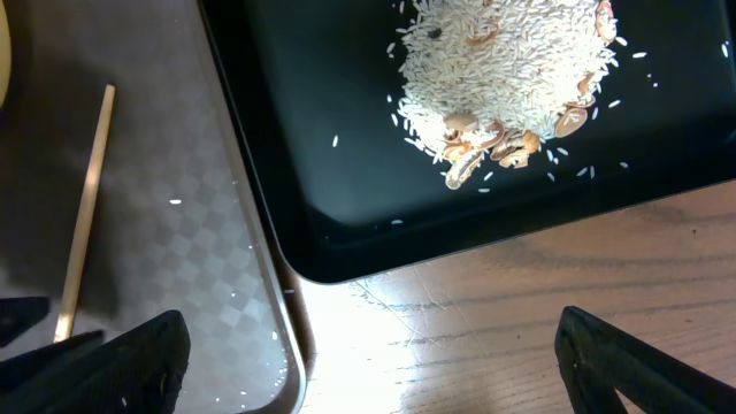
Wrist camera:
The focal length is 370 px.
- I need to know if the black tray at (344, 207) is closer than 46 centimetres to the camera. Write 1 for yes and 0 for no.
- 1
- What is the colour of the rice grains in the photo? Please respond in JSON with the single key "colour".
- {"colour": "white"}
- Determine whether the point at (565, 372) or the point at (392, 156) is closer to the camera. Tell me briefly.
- Closer: the point at (565, 372)
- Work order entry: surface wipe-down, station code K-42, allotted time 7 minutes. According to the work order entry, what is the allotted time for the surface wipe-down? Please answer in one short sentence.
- The allotted time is 7 minutes.
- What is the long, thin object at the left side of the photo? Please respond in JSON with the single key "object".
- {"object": "wooden stick"}
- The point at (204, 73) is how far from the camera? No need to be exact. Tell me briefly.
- Roughly 22 centimetres from the viewpoint.
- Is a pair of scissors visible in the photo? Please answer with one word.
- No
